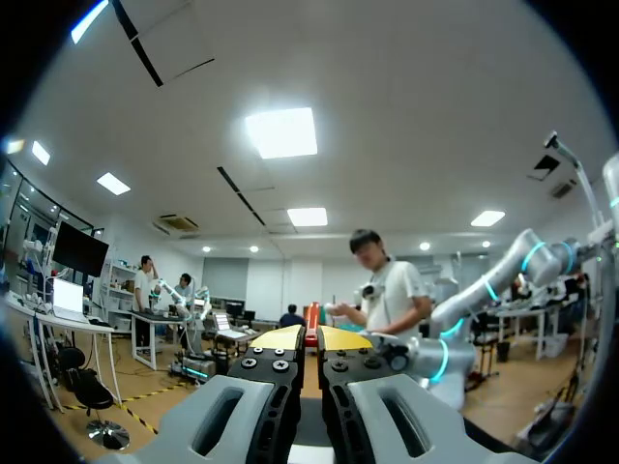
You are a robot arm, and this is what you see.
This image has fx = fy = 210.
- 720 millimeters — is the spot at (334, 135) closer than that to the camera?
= No.
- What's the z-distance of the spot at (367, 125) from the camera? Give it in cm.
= 162.4
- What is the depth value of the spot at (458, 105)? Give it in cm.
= 118.0
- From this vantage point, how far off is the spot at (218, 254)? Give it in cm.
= 530.9
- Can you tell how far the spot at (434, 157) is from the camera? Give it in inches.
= 75.4
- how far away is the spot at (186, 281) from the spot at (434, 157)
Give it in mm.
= 4201
